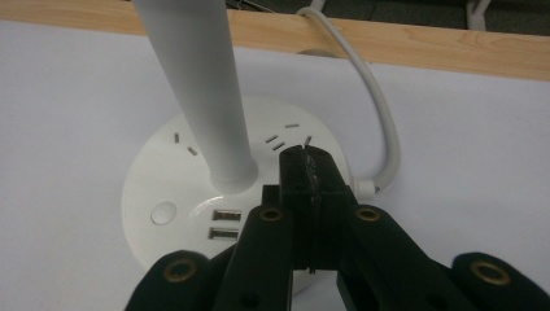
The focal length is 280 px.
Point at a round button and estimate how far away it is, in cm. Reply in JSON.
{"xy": [162, 214], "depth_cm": 13.3}
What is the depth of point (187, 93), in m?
0.090
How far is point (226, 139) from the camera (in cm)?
10.9
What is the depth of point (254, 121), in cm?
16.3
